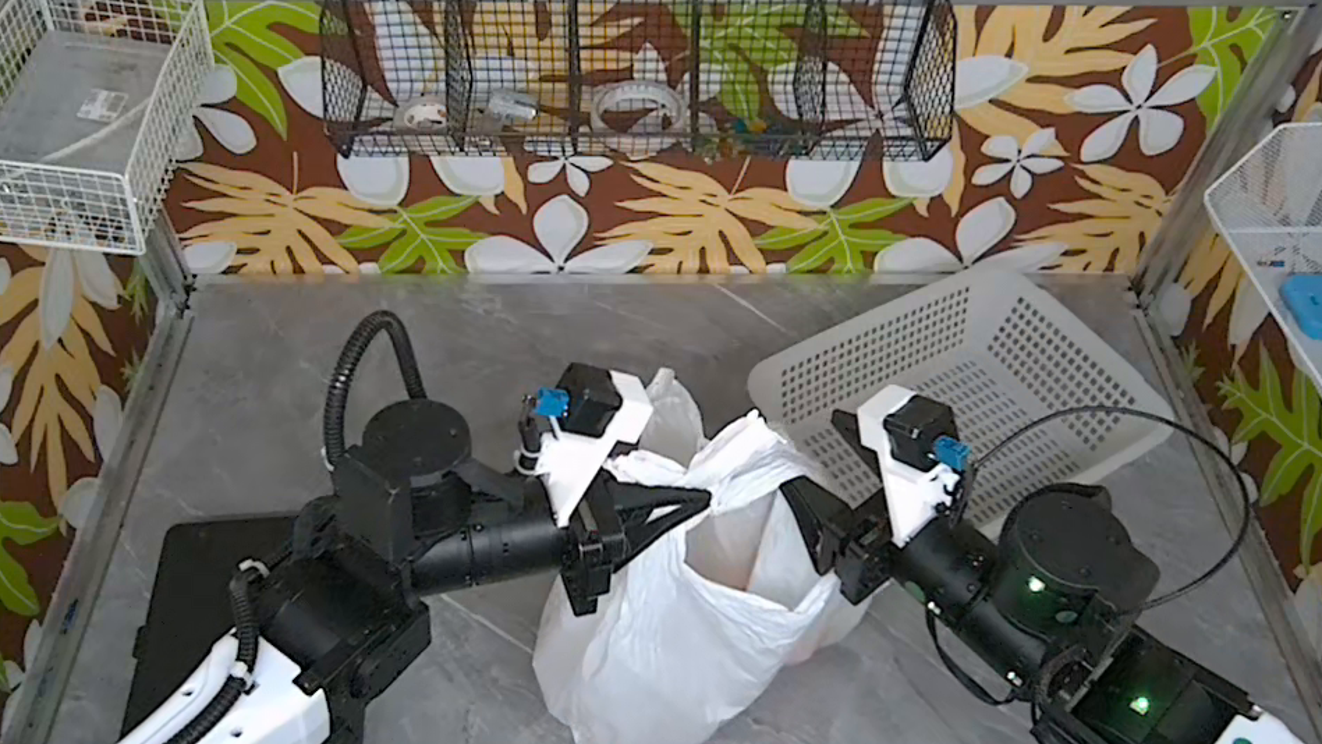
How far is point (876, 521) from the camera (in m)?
0.614
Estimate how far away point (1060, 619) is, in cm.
52.4
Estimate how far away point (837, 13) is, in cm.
96.3
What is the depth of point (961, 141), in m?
1.118
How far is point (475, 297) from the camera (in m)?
1.214
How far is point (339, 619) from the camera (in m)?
0.537
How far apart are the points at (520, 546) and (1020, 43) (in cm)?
76.6
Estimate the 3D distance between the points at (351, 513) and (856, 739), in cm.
55.0
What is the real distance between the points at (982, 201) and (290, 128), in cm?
78.4
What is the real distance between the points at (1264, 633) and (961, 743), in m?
0.323
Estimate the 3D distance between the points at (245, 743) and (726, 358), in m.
0.758
